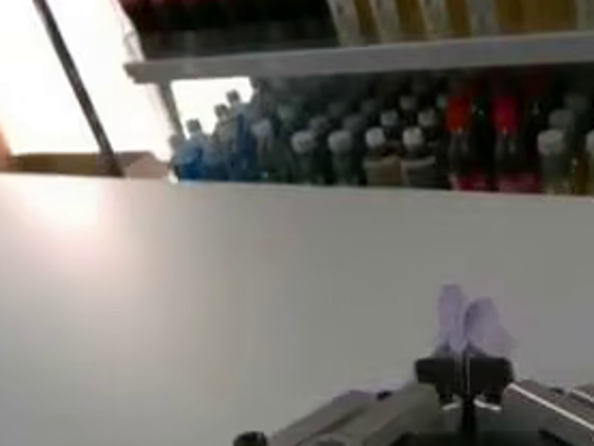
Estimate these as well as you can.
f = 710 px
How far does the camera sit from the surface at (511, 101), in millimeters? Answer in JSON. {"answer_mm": 972}
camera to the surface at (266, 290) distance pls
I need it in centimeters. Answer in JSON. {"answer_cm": 38.9}
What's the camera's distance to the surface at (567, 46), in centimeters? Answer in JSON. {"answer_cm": 81.9}
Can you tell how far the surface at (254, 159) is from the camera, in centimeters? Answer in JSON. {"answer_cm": 129.3}
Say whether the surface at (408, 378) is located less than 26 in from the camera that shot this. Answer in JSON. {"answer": true}
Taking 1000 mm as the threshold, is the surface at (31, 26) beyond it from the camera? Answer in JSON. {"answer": true}
